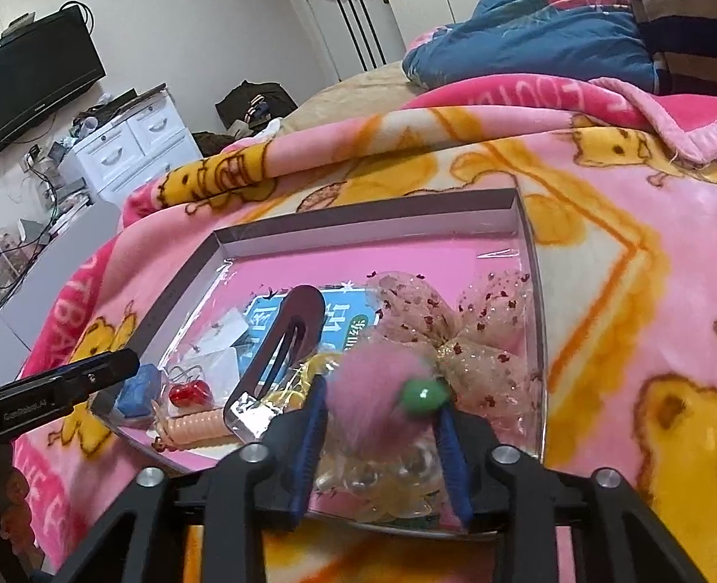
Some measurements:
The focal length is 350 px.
* **the surface at <232, 21> depth from viewpoint:** 1870 mm
* **point-to-point distance the surface at <498, 107>–the surface at <388, 575>:** 450 mm
* **the surface at <536, 380> z distance from camera:** 132 mm
* **more distant: the surface at <218, 247> or the surface at <435, 262>:** the surface at <218, 247>
